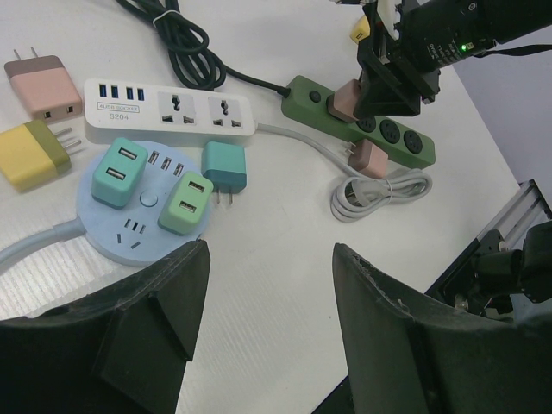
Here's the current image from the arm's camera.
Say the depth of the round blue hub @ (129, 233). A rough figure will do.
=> about 27 cm
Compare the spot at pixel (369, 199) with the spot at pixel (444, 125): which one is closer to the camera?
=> the spot at pixel (369, 199)
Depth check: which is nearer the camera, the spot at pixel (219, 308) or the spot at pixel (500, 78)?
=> the spot at pixel (219, 308)
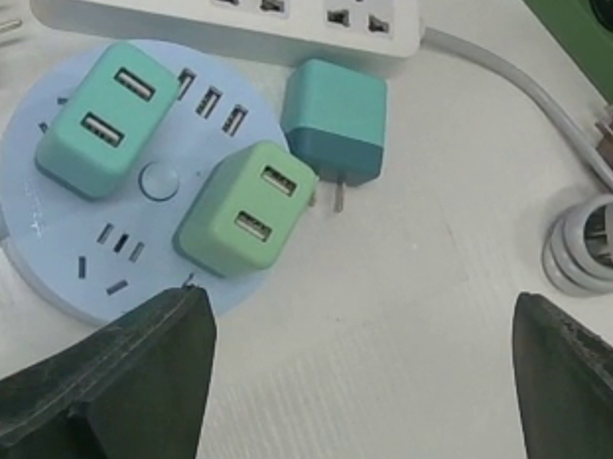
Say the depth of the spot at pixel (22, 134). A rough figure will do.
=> about 27 cm
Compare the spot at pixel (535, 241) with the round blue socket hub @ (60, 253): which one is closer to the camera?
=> the round blue socket hub @ (60, 253)
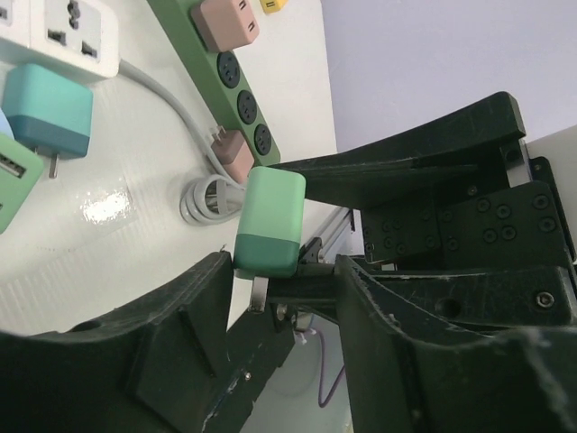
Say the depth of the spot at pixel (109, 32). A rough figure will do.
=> about 23 cm
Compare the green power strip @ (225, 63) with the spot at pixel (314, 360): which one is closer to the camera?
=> the green power strip @ (225, 63)
